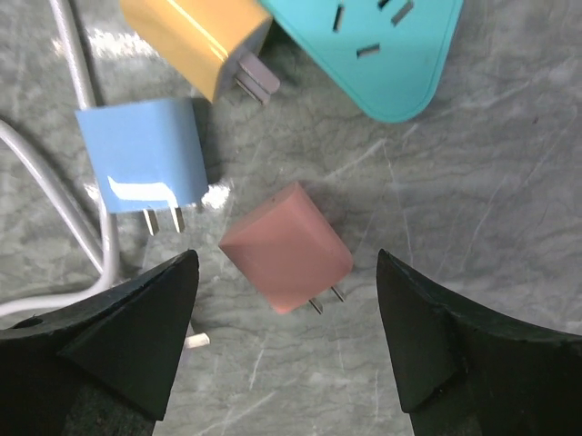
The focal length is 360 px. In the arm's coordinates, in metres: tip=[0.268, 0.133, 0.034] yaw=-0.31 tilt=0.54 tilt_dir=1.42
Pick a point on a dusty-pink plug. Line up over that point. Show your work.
Dusty-pink plug: at (286, 259)
Going straight down, the gripper lands at: (284, 260)
Gap right in the image ≈ 0.001 m
Gap up in the image ≈ 0.001 m
Image right, in the arm's axes = (cos(yaw), sin(yaw)) = (cos(-0.31), sin(-0.31)) = (0.952, -0.305)
Image up, in the arm's axes = (-sin(yaw), cos(yaw)) = (0.305, 0.952)
Move = gap right · image right + gap up · image up = 0.001 · (0.952, -0.305) + 0.001 · (0.305, 0.952) = (0.001, 0.001) m
Goal = tip + move = (0.268, 0.133) + (0.001, 0.001) = (0.269, 0.134) m
Length of the move = √(0.001² + 0.001²) = 0.001 m
Lined up before moving (within 0.02 m)? 0.001 < 0.02, so yes
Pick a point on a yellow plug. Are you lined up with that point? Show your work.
Yellow plug: at (195, 37)
Going straight down, the gripper lands at: (284, 260)
Gap right in the image ≈ -0.023 m
Gap up in the image ≈ 0.082 m
Image right, in the arm's axes = (cos(yaw), sin(yaw)) = (cos(-0.31), sin(-0.31)) = (0.952, -0.305)
Image up, in the arm's axes = (-sin(yaw), cos(yaw)) = (0.305, 0.952)
Move = gap right · image right + gap up · image up = -0.023 · (0.952, -0.305) + 0.082 · (0.305, 0.952) = (0.003, 0.085) m
Goal = tip + move = (0.268, 0.133) + (0.003, 0.085) = (0.271, 0.218) m
Length of the move = √(0.003² + 0.085²) = 0.085 m
Lined up (within 0.02 m)? 0.085 ≥ 0.02, so no
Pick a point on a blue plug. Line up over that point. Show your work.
Blue plug: at (140, 163)
Going straight down, the gripper lands at: (284, 260)
Gap right in the image ≈ -0.056 m
Gap up in the image ≈ 0.040 m
Image right, in the arm's axes = (cos(yaw), sin(yaw)) = (cos(-0.31), sin(-0.31)) = (0.952, -0.305)
Image up, in the arm's axes = (-sin(yaw), cos(yaw)) = (0.305, 0.952)
Move = gap right · image right + gap up · image up = -0.056 · (0.952, -0.305) + 0.040 · (0.305, 0.952) = (-0.041, 0.055) m
Goal = tip + move = (0.268, 0.133) + (-0.041, 0.055) = (0.227, 0.188) m
Length of the move = √((-0.041)² + 0.055²) = 0.069 m
Lined up before moving (within 0.02 m)? 0.069 ≥ 0.02, so no
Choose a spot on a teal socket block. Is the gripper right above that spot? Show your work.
Teal socket block: at (382, 45)
Going straight down, the gripper lands at: (284, 260)
Gap right in the image ≈ 0.033 m
Gap up in the image ≈ 0.080 m
Image right, in the arm's axes = (cos(yaw), sin(yaw)) = (cos(-0.31), sin(-0.31)) = (0.952, -0.305)
Image up, in the arm's axes = (-sin(yaw), cos(yaw)) = (0.305, 0.952)
Move = gap right · image right + gap up · image up = 0.033 · (0.952, -0.305) + 0.080 · (0.305, 0.952) = (0.056, 0.066) m
Goal = tip + move = (0.268, 0.133) + (0.056, 0.066) = (0.324, 0.199) m
Length of the move = √(0.056² + 0.066²) = 0.087 m
Lined up (within 0.02 m)? 0.087 ≥ 0.02, so no
